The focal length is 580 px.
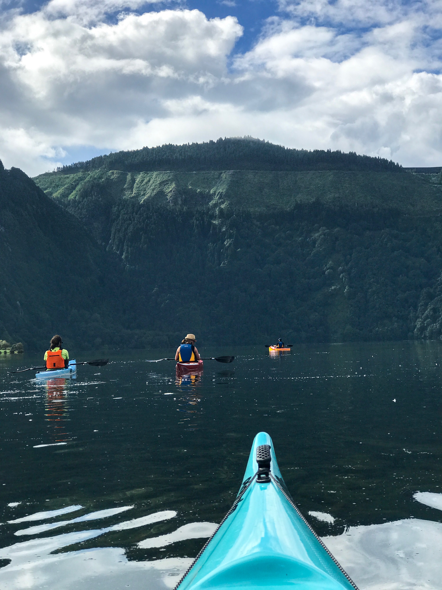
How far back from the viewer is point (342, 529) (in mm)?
8227

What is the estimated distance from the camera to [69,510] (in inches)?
375

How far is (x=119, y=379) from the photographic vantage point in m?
36.7

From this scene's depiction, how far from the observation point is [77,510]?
31.1 feet

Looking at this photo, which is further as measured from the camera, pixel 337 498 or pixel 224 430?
pixel 224 430

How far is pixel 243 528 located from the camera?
584 centimetres

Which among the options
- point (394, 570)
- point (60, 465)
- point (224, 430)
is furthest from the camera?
point (224, 430)

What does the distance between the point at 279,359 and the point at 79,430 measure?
39507 millimetres

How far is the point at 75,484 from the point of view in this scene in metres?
11.2

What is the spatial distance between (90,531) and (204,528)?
5.54ft

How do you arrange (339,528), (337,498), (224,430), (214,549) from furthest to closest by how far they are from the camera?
(224,430)
(337,498)
(339,528)
(214,549)

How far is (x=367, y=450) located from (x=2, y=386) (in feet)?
80.8

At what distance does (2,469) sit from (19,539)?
192 inches

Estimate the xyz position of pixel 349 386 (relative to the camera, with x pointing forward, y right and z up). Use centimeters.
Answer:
(2888, 640, -457)

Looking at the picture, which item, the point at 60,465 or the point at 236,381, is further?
the point at 236,381

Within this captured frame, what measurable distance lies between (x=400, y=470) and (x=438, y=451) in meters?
2.28

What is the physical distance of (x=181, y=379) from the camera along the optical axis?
35094mm

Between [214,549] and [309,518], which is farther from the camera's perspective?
[309,518]

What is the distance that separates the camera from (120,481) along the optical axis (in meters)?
11.3

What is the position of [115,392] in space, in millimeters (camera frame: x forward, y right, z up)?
(28766, -5221, -4831)

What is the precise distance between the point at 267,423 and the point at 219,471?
6.62 meters

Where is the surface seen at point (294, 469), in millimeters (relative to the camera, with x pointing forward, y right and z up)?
(11828, 1493, -3558)

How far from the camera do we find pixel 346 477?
1109 cm
